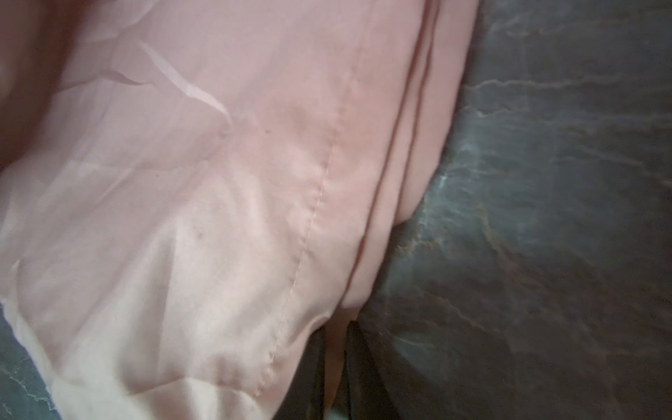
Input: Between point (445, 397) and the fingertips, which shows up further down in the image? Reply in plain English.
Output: In the image, point (445, 397) appears further down.
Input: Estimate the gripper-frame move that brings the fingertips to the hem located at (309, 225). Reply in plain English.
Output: To land the fingertips on the hem located at (309, 225), translate the gripper 7mm to the left, 44mm up and 10mm forward.
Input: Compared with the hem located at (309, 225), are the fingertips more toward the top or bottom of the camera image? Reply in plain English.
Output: The fingertips are nearer the bottom of the camera image than the hem located at (309, 225).
